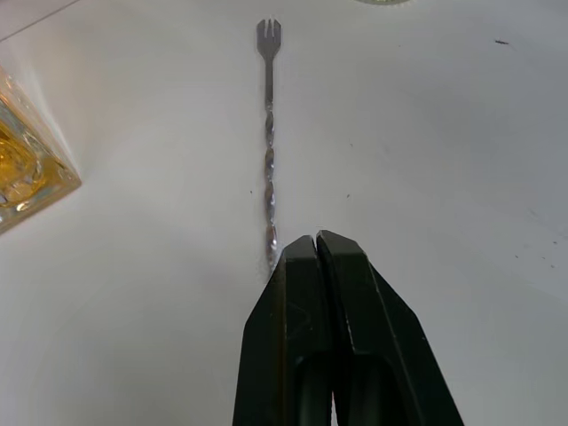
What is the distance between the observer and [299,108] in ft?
0.642

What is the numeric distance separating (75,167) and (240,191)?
0.089 m

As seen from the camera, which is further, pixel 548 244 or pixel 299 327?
pixel 548 244

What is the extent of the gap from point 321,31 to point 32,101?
7.08 inches

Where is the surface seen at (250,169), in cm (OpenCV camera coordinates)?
(-1.7, -2.2, 17.7)

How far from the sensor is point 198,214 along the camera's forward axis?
167 mm

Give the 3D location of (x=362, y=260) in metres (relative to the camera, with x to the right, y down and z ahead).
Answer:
(0.017, 0.010, 0.075)

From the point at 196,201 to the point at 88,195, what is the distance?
2.17 inches

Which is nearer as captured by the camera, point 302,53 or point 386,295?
point 386,295

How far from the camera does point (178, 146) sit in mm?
185

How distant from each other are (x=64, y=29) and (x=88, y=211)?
0.472ft

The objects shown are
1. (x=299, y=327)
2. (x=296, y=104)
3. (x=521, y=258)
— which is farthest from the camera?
(x=296, y=104)

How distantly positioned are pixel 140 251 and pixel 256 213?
5.5 cm

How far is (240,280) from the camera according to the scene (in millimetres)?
152

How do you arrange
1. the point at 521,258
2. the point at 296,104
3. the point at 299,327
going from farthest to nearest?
the point at 296,104
the point at 521,258
the point at 299,327

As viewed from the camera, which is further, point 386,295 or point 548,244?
point 548,244

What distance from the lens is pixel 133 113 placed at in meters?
0.197

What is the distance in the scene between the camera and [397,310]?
66 millimetres

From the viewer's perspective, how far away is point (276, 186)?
0.566 feet

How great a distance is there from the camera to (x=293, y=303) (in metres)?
0.065

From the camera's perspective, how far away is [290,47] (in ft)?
0.717

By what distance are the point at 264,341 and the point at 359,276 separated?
0.023m

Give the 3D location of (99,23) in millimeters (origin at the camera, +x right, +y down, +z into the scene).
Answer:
(-123, -126, 232)
